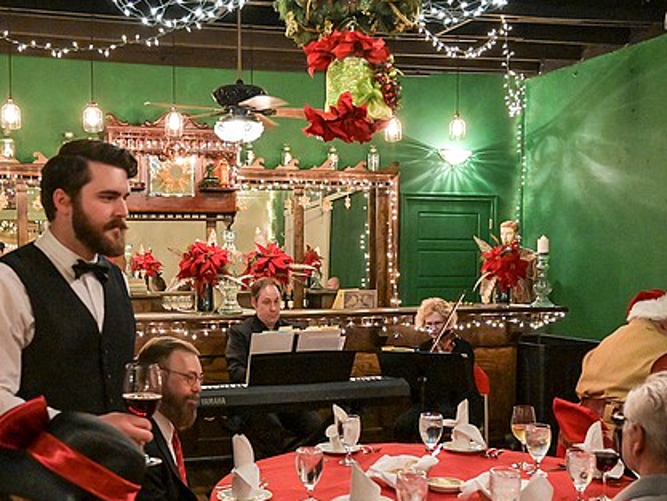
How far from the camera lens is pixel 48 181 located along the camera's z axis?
2504 millimetres

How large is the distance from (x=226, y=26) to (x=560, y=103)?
4.23m

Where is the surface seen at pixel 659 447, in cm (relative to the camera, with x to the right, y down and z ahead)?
(79, 48, 218)

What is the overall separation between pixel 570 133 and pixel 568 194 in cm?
67

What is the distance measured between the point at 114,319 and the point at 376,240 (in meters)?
8.21

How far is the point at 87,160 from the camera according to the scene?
247 centimetres

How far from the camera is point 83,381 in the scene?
2.46m

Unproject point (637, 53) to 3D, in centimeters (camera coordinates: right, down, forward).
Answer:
(297, -192, 911)

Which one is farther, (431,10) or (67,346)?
(431,10)

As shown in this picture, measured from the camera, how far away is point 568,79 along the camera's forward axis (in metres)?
10.1

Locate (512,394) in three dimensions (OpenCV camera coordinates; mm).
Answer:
(1681, 1373, 8314)

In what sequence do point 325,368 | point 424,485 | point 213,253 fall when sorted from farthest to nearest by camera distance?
point 213,253, point 325,368, point 424,485

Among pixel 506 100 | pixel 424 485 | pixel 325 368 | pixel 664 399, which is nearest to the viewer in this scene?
pixel 664 399

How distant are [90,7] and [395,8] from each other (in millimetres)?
4949

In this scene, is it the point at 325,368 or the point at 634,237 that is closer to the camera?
the point at 325,368

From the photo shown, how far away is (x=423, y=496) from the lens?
2660 millimetres

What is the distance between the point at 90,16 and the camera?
7755 millimetres

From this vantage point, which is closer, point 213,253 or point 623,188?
point 213,253

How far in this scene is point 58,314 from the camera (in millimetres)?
2411

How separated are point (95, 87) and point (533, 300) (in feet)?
17.4

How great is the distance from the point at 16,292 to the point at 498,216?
30.4ft

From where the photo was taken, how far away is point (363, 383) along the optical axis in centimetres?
602

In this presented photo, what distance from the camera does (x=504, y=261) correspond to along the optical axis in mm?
8418
